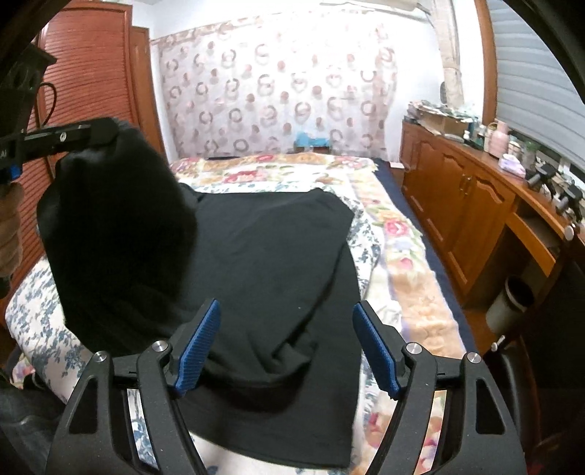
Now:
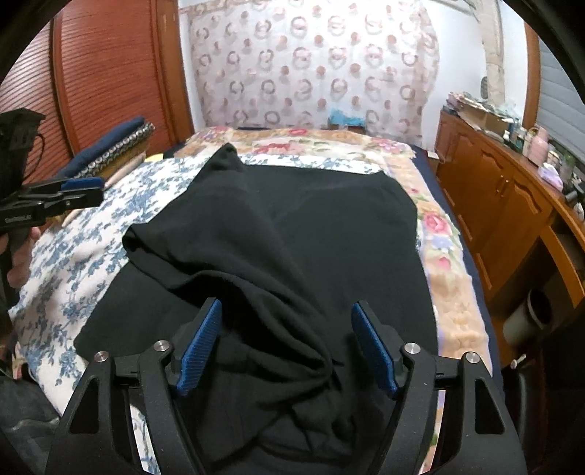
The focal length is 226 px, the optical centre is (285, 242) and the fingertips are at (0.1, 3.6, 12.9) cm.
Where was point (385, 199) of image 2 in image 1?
[318, 210]
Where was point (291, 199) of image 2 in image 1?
[247, 218]
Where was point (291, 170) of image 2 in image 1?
[247, 196]
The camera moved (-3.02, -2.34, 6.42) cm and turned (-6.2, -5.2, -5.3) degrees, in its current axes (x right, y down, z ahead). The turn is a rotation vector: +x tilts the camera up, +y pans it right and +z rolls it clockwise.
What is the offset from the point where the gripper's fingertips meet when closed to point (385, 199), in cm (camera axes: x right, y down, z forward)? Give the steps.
In image 1: (318, 210)
Lens distortion: too large to triangulate
Depth ≈ 21.4 cm
Right of the camera ≈ 10.2 cm
Down from the camera ≈ -4.4 cm
Offset = (right, down, depth) - fingertips = (10.2, -4.4, 21.4) - (0.1, 3.6, 12.9) = (10.1, -8.0, 8.5) cm
Between the fingers? no
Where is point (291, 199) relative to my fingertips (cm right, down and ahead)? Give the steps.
In image 1: (247, 218)
Lens distortion: too large to triangulate
Depth ≈ 25.7 cm
Right of the camera = (x - centre x) * depth / focal length = (291 - 285) * 25.7 / 226 = 0.7 cm
Down from the camera = (y - centre y) * depth / focal length = (199 - 242) * 25.7 / 226 = -4.9 cm
Offset = (right, down, depth) - fingertips = (0.7, -4.9, 25.7) - (0.1, 3.6, 12.9) = (0.6, -8.5, 12.8) cm
Between the fingers? no
